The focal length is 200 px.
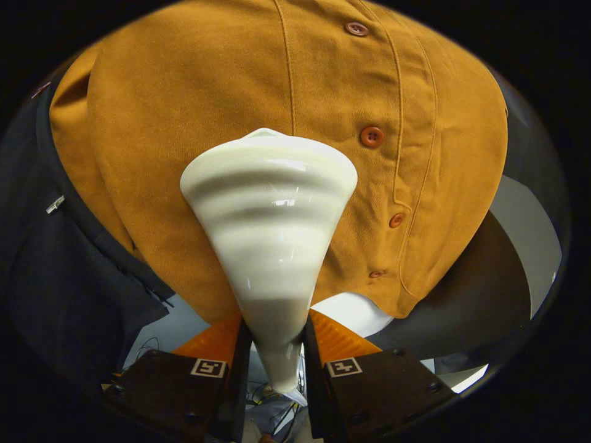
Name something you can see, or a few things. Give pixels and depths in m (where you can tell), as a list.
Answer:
- mustard-brown shirt (187, 123): 0.088 m
- small metal clip (55, 204)
- dark navy garment (64, 264)

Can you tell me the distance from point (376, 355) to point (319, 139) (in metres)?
0.132

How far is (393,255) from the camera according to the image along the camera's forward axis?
0.178 meters

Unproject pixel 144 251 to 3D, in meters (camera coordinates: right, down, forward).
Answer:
(-0.118, 0.027, 0.126)

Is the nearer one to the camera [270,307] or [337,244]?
[270,307]

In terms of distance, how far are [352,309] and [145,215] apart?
0.274 m

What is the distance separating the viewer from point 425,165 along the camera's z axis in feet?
0.406

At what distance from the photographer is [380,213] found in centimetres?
14.1

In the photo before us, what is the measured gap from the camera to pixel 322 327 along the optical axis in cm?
10.5

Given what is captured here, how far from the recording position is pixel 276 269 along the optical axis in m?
0.103

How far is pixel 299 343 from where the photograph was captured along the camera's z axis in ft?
0.347

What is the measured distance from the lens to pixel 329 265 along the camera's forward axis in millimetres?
170

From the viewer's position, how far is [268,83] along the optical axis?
0.082 m

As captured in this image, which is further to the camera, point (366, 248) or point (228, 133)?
point (366, 248)

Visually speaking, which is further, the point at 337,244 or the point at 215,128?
the point at 337,244

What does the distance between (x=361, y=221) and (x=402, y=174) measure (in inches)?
2.00

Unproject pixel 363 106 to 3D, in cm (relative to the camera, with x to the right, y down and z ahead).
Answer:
(4.2, -7.8, 9.6)

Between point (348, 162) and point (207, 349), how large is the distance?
5.64 inches
